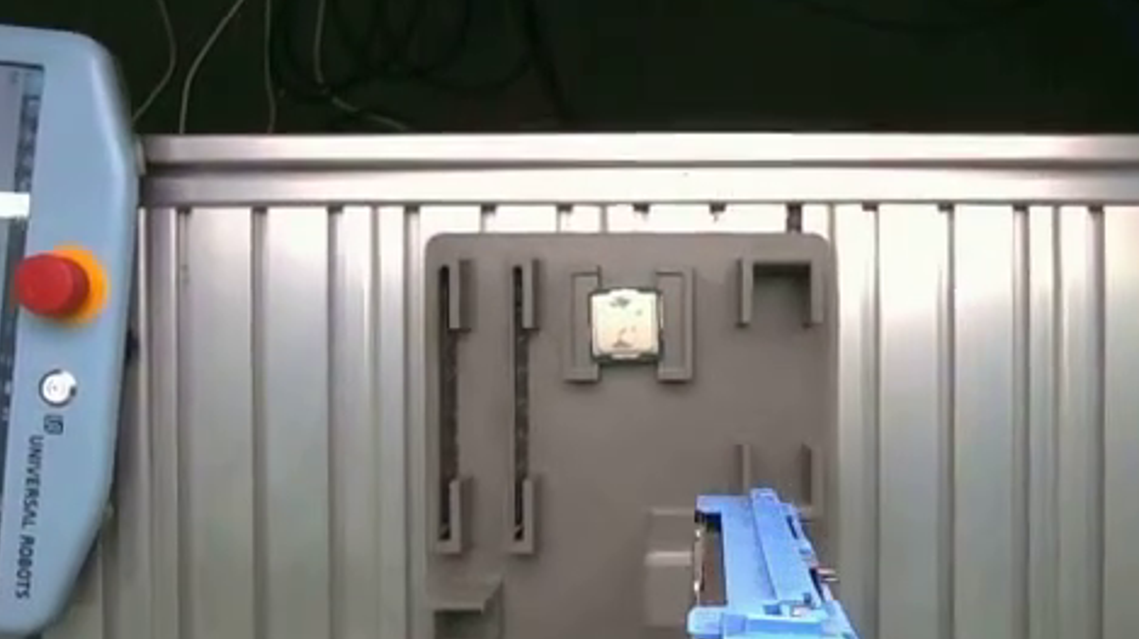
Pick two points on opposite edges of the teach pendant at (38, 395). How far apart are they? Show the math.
Physical span: about 29.3 cm
Edges: (38, 30), (38, 630)
Span in pixels = 630 - 30 = 600 px
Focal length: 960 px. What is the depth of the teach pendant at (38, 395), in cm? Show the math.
Depth = focal length * physical span / span in pixels = 960 * 29.3 / 600 = 46.9 cm
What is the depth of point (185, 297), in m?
0.498
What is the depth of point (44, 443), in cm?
46.3
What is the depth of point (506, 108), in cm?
133.6
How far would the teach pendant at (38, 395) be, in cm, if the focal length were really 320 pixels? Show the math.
Depth = focal length * physical span / span in pixels = 320 * 29.3 / 600 = 15.6 cm
